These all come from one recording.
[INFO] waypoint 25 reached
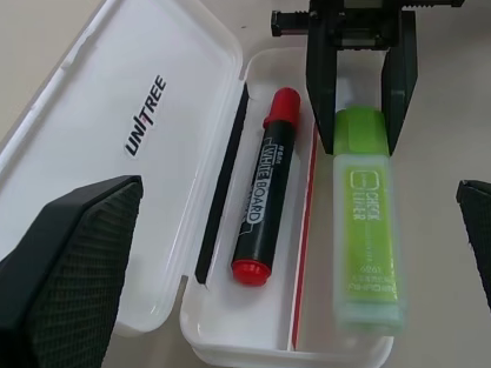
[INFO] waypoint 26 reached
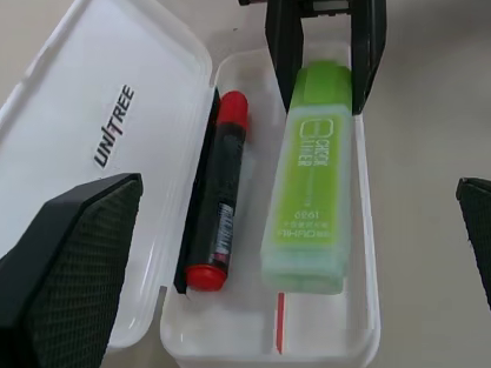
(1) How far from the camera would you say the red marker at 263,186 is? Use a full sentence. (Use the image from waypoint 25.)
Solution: The z-distance from the camera to the red marker at 263,186 is 9 inches.
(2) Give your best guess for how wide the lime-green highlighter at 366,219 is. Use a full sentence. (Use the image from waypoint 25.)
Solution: The lime-green highlighter at 366,219 measures 1 inch across.
